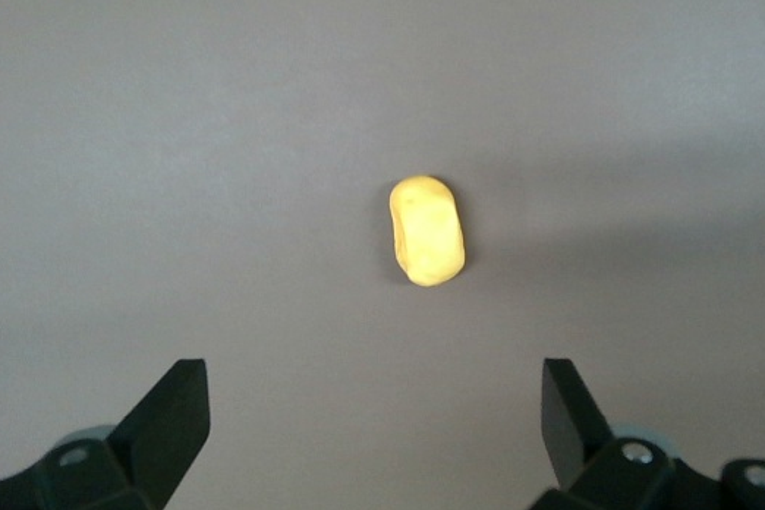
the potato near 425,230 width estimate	5.3 cm
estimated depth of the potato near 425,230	42.7 cm
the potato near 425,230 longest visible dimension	8.7 cm
